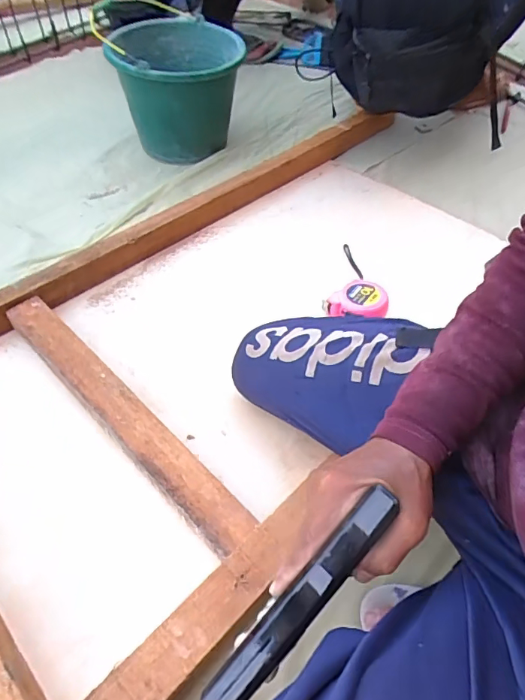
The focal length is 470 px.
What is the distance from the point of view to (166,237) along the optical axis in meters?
0.897

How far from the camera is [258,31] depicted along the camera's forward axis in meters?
1.567

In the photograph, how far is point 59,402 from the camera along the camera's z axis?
27.68 inches

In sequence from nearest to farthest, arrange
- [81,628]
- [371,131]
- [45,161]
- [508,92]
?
1. [81,628]
2. [45,161]
3. [371,131]
4. [508,92]

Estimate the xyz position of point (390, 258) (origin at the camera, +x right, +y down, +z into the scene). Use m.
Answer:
(0.273, -0.195, 1.004)

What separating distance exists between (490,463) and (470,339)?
0.109m

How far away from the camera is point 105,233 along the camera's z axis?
97.4 cm

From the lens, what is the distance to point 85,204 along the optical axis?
102.4 cm

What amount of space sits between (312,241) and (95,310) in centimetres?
46.3

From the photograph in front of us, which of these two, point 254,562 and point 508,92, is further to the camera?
point 508,92

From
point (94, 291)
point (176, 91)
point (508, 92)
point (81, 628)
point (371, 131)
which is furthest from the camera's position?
point (508, 92)

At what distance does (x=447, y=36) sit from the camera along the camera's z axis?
91.7 centimetres

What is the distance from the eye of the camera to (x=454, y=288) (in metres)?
1.012

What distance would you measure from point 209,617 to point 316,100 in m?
1.296

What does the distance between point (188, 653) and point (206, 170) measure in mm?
950

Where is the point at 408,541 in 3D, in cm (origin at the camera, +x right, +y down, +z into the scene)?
(9.7, 12.7, 31.2)

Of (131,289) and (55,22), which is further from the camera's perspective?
(55,22)

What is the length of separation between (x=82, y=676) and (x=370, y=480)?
0.374 metres

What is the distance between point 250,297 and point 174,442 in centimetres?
41.3

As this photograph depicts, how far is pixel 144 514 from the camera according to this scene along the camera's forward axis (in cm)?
61.3

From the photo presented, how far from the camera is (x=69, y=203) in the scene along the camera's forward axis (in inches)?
39.70

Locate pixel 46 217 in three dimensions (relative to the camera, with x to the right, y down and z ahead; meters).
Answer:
(-0.447, -0.275, 0.975)

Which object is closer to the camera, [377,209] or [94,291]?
[94,291]
